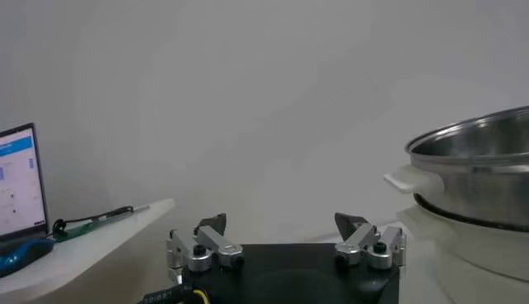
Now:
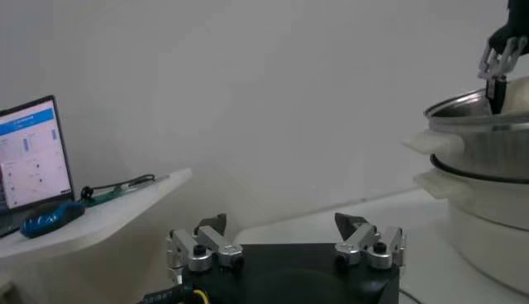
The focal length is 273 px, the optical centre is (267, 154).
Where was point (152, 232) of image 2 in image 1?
[133, 264]
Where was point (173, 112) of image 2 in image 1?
[157, 140]
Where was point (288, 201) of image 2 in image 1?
[275, 231]
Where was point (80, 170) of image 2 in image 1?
[60, 198]
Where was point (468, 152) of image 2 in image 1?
[448, 192]
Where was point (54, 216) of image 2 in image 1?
[14, 257]
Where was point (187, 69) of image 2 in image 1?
[172, 98]
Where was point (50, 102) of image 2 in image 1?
[30, 130]
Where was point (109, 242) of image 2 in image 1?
[87, 275]
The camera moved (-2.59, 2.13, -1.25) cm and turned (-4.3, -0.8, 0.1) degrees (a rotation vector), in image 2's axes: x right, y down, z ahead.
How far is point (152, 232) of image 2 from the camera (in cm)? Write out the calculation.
In image 1: (133, 264)
Lens distortion: small
Corrected for the turn = (133, 264) rotated by (4.3, 0.8, -0.1) degrees = (141, 240)
Shift in x = 141 − 152 = -11 px
Pixels from centre = 141 − 267 = -126 px
Depth = (focal length × move right − pixels from centre × move ahead) / shift = (273 × (-2.59) − (-126) × (-1.25)) / (-11) = (-707.07 − 157.5) / (-11) = -864.57 / (-11) = 78.6 cm
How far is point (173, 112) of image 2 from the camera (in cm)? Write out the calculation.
In image 1: (157, 140)
Lens distortion: small
Corrected for the turn = (157, 140) rotated by (4.3, 0.8, -0.1) degrees = (161, 120)
Shift in x = 161 − 173 = -12 px
Pixels from centre = 161 − 267 = -106 px
Depth = (focal length × move right − pixels from centre × move ahead) / shift = (273 × (-2.59) − (-106) × (-1.25)) / (-12) = (-707.07 − 132.5) / (-12) = -839.57 / (-12) = 70.0 cm
